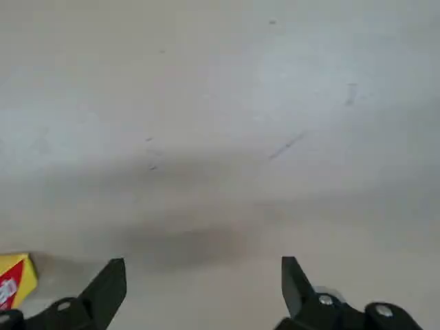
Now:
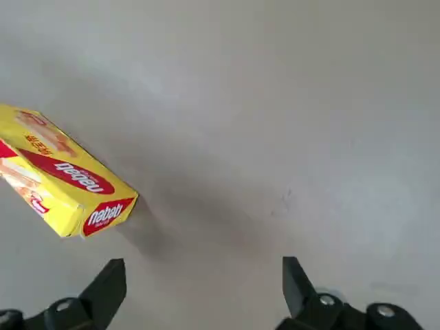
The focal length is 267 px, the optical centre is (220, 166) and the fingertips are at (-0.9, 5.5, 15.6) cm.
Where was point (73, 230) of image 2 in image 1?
out of view
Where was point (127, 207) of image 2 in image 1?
[24, 274]
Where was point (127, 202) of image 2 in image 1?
[17, 270]
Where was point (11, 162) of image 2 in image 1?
out of view
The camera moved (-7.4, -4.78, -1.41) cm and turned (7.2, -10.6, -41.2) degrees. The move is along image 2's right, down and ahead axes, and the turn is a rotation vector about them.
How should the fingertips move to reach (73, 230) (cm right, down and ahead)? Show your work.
Same point in image 1: out of view, so can't triangulate
Depth by eye ≈ 24.3 cm
Right of the camera = (x - centre x) · depth / focal length = (73 - 220) · 24.3 / 267 = -13.4 cm
Down from the camera = (y - centre y) · depth / focal length = (230 - 166) · 24.3 / 267 = 5.8 cm
From the fingertips = (right, down, depth) - fingertips = (-13.4, 5.8, 24.3) - (-0.9, 5.5, 15.6) = (-12.5, 0.3, 8.7) cm
Would closing now pinch that exact spot? no
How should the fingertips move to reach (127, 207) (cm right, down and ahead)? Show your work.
Same point in image 1: (24, 274)
Lens distortion: small
Without the rotation = (24, 274) rotated by (-7.2, 10.6, 41.2) degrees = (55, 168)
Shift in x = 55 - 127 = -72 px
Pixels from centre = 55 - 220 = -165 px
Depth = (focal length · move right - pixels from centre · move ahead) / shift = (267 · (-7.4) - (-165) · (-1.41)) / (-72) = (-1975.8 - 232.65) / (-72) = -2208.45 / (-72) = 30.7 cm
Right of the camera = (x - centre x) · depth / focal length = (127 - 220) · 30.7 / 267 = -10.7 cm
Down from the camera = (y - centre y) · depth / focal length = (207 - 166) · 30.7 / 267 = 4.7 cm
From the fingertips = (right, down, depth) - fingertips = (-10.7, 4.7, 30.7) - (-0.9, 5.5, 15.6) = (-9.8, -0.8, 15.1) cm
Would closing now pinch that exact spot? no
